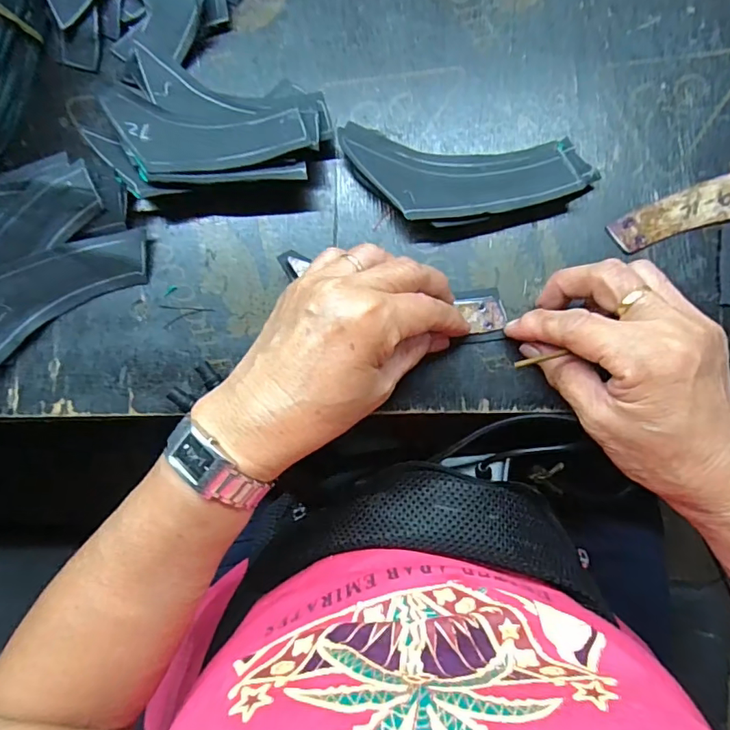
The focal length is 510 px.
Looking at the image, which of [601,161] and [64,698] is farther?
[601,161]

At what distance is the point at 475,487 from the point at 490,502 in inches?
0.50

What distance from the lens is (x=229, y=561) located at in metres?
0.372

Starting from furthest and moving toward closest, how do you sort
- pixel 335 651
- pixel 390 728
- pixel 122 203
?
pixel 122 203 → pixel 335 651 → pixel 390 728

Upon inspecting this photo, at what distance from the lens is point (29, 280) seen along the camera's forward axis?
30.8 cm

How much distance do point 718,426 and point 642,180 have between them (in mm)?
153

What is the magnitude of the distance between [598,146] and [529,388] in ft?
0.490

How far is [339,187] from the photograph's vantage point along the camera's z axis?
12.44 inches

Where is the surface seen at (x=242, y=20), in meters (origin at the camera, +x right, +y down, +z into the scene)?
(-0.078, -0.220, 0.326)

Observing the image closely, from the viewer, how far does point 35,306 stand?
31.4 centimetres

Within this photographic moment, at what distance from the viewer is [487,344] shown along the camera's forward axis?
304 mm

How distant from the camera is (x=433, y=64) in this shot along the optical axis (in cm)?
31.8

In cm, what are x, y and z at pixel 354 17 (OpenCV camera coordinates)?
(-0.7, -21.9, 32.4)

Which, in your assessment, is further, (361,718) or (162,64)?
(162,64)

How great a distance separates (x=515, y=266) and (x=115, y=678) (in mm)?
310

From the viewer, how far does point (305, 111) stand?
298 mm

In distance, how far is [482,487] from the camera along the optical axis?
1.029 feet

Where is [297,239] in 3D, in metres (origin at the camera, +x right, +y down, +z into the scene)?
(-0.042, -0.078, 0.315)

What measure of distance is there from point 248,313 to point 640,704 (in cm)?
26.8

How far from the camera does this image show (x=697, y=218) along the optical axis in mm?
300

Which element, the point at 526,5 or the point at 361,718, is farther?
the point at 526,5

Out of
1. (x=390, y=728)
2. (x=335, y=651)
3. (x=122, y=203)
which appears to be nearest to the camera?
(x=390, y=728)

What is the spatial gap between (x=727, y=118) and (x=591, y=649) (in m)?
0.303
